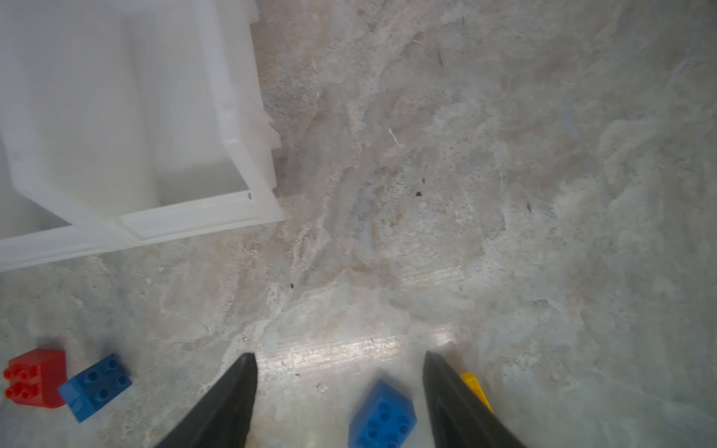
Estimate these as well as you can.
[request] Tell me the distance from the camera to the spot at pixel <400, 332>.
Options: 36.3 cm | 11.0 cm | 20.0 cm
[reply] 20.0 cm
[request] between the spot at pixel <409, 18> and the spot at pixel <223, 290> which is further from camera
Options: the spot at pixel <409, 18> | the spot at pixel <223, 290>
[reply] the spot at pixel <223, 290>
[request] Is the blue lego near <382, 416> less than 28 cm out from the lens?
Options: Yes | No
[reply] Yes
